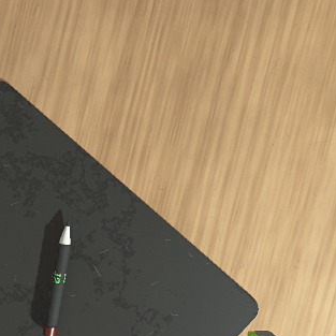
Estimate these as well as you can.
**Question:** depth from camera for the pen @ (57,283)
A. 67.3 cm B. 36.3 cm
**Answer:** B. 36.3 cm

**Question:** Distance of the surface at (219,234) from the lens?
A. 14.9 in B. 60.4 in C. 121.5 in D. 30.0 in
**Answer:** A. 14.9 in

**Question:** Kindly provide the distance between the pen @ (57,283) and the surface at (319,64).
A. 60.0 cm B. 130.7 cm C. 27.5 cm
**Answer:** C. 27.5 cm

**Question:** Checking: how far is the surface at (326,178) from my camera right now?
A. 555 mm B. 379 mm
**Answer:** B. 379 mm

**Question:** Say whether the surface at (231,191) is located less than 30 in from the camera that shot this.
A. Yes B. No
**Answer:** A. Yes

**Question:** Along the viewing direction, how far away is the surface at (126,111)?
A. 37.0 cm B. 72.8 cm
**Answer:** A. 37.0 cm

